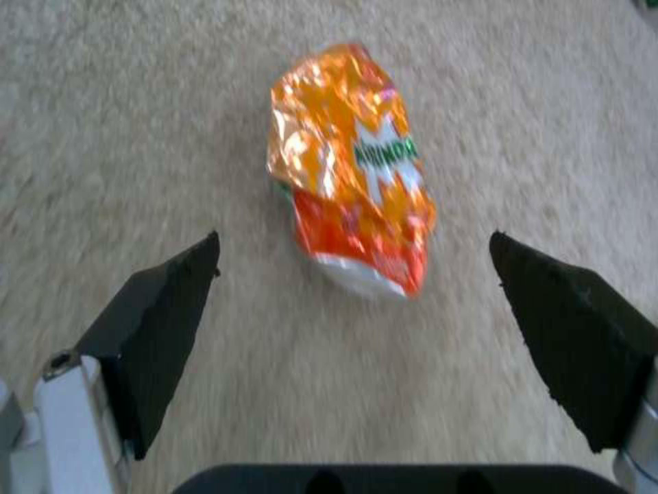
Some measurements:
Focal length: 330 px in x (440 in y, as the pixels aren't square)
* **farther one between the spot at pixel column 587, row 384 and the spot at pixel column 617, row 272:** The spot at pixel column 617, row 272.
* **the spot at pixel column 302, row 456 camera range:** 164 millimeters.
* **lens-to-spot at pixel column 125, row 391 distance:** 73 millimeters.
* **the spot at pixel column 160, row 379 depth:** 86 millimeters.
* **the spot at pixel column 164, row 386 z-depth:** 88 millimeters.
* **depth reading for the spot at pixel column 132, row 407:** 75 millimeters.
